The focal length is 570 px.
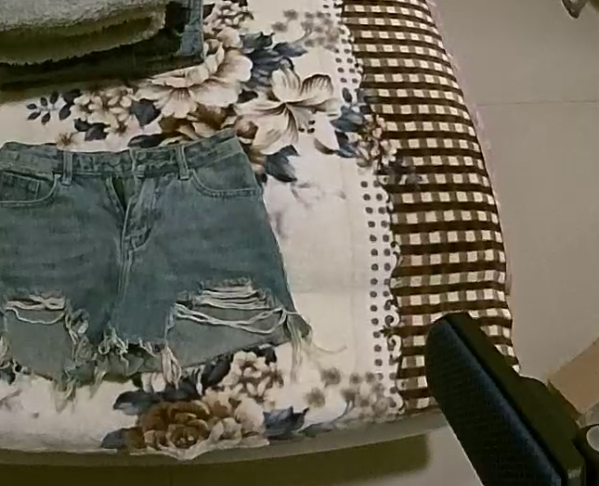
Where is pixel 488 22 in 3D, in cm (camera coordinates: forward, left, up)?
(177.0, -67.1, 71.0)

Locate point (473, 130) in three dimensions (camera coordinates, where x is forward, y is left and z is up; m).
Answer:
(0.908, -0.292, 0.175)

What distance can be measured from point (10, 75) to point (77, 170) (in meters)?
0.222

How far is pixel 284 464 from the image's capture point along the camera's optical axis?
1139mm

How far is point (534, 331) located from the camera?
136.5cm

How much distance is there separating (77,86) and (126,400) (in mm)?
487

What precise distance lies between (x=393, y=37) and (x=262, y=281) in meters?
0.495

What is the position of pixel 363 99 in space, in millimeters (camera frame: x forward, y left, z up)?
(892, -106, 225)

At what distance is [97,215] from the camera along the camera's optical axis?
0.753 m

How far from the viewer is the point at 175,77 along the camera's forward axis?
85.6cm

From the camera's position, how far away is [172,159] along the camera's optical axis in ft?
2.612

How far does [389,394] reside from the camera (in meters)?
0.767

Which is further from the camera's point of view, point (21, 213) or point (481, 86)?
point (481, 86)

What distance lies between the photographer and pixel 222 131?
0.826m

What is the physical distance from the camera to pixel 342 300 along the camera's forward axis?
0.788 metres

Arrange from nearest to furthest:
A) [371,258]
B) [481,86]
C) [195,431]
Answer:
[195,431]
[371,258]
[481,86]

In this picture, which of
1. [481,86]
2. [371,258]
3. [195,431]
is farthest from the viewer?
[481,86]

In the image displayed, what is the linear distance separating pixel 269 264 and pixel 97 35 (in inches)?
15.75

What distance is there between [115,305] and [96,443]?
0.191m

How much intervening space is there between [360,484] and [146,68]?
931 mm

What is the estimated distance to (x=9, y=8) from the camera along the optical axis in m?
0.664

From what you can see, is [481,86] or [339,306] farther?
[481,86]
